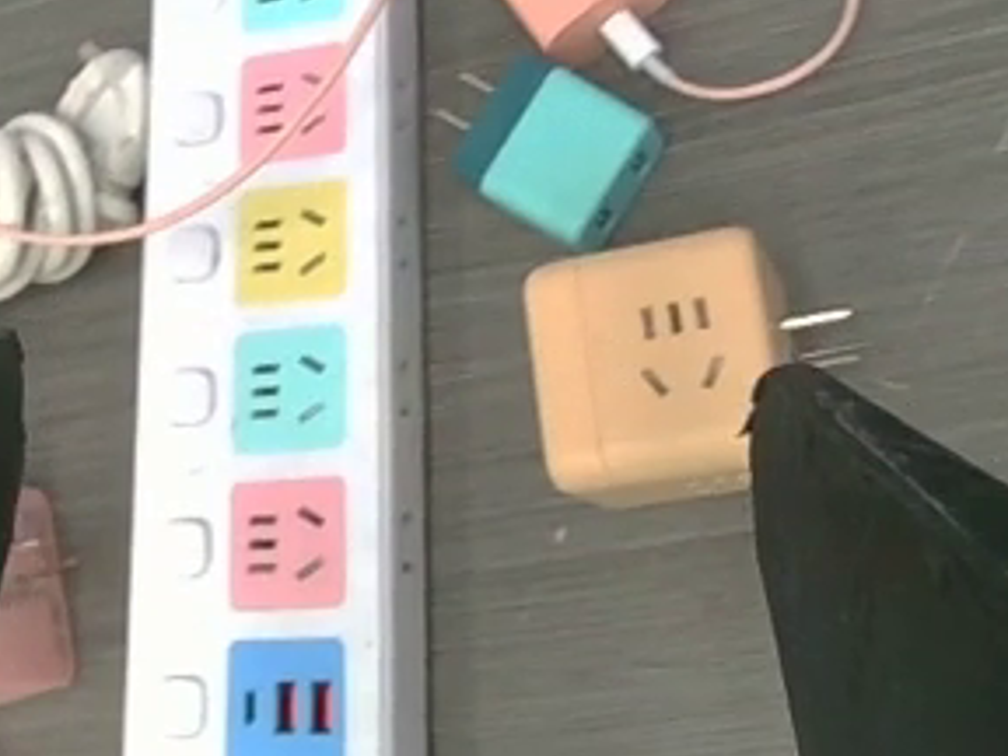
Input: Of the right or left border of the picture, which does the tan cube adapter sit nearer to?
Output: right
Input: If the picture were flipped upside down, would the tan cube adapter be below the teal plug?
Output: no
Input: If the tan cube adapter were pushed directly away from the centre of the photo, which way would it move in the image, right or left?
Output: right
